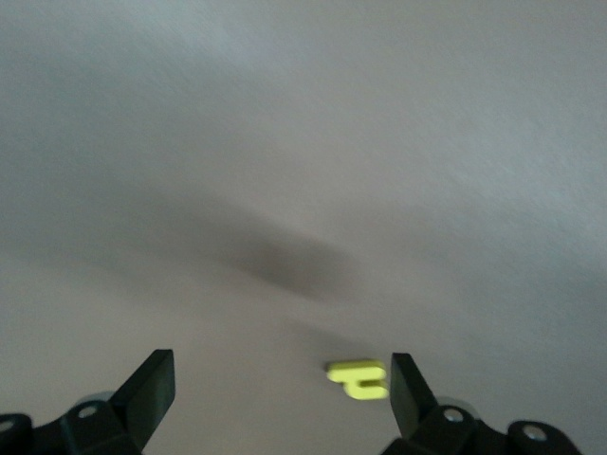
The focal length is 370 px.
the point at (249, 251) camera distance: 0.219 m
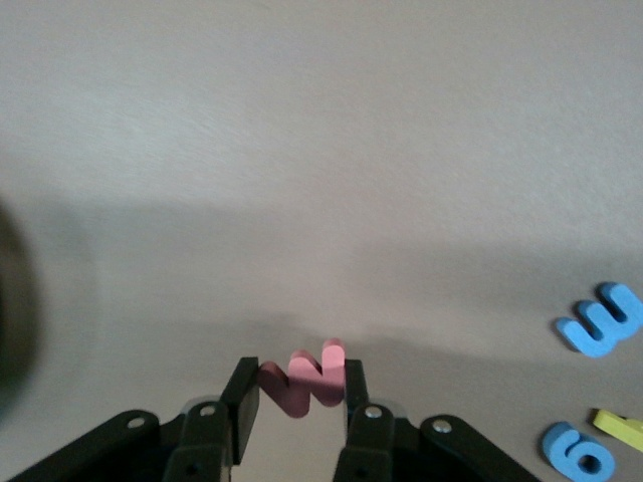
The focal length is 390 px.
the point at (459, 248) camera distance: 0.198 m
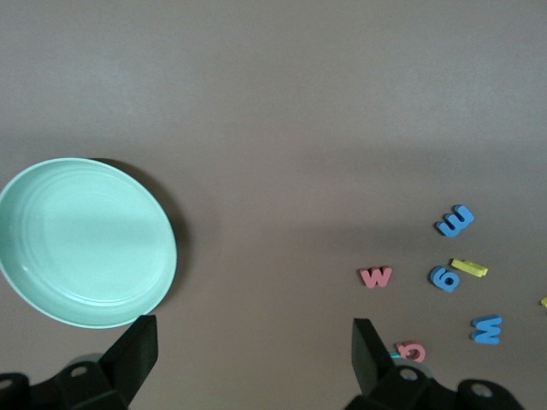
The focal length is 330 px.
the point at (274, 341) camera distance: 0.422 m
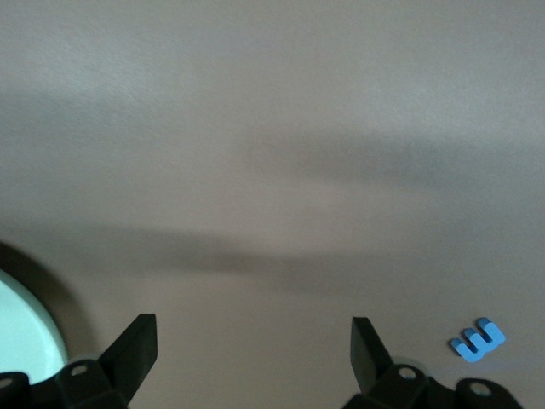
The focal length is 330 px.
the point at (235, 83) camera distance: 0.213 m
